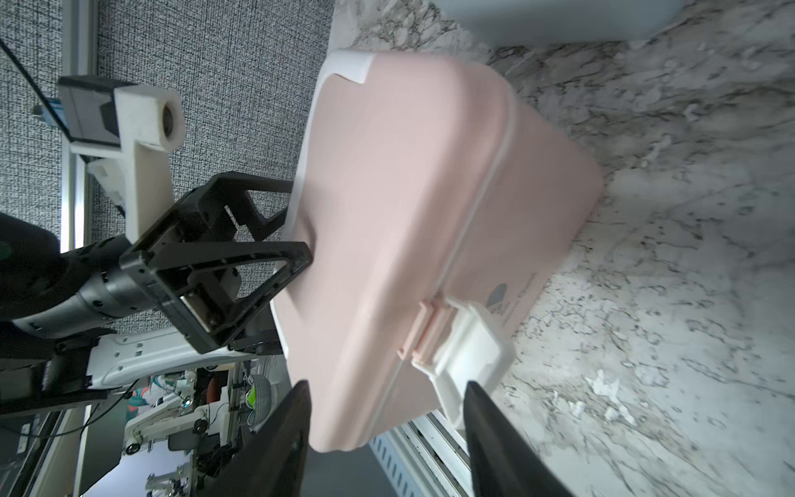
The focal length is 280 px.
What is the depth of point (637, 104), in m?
0.176
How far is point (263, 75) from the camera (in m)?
0.615
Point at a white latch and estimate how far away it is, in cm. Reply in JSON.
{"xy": [473, 356], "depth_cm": 11.8}
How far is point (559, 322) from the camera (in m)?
0.203
